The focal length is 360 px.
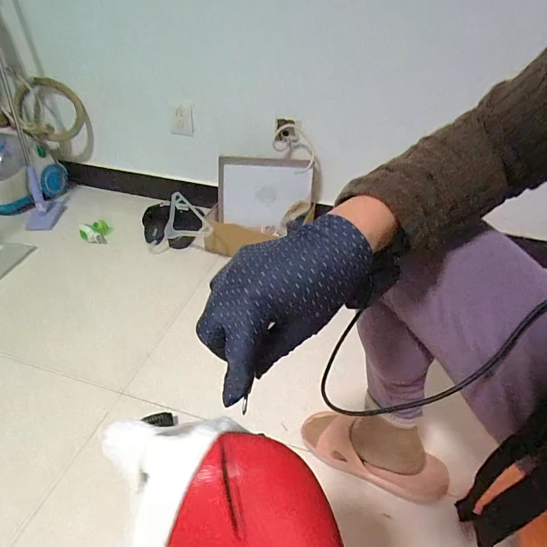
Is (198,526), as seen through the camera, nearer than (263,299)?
Yes

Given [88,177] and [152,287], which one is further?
[88,177]

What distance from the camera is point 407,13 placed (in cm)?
63.5

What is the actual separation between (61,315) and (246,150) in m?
0.954

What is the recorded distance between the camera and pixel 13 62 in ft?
4.650

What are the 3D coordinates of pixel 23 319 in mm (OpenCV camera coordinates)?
(-691, 128, 1005)

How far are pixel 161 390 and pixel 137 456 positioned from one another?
2.187 ft

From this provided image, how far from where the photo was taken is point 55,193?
4.783ft

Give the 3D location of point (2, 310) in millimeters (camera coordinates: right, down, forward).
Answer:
(-742, 102, 997)

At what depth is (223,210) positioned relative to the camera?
131.7cm

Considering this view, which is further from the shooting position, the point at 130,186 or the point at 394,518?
the point at 130,186

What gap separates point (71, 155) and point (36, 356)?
3.041 ft

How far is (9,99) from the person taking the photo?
1.312 metres

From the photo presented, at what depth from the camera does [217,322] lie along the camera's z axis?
0.246 m

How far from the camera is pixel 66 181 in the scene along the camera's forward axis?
1465 millimetres

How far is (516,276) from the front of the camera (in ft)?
1.161

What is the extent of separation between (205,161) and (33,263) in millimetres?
743

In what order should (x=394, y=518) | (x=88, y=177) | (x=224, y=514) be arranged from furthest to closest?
(x=88, y=177)
(x=394, y=518)
(x=224, y=514)

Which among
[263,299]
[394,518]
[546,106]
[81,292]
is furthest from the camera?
[81,292]

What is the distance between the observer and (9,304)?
1.021 meters

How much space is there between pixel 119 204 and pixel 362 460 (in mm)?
1368

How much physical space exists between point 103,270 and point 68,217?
380 millimetres

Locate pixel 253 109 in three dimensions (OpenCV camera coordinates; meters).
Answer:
(-0.070, -0.588, 1.306)
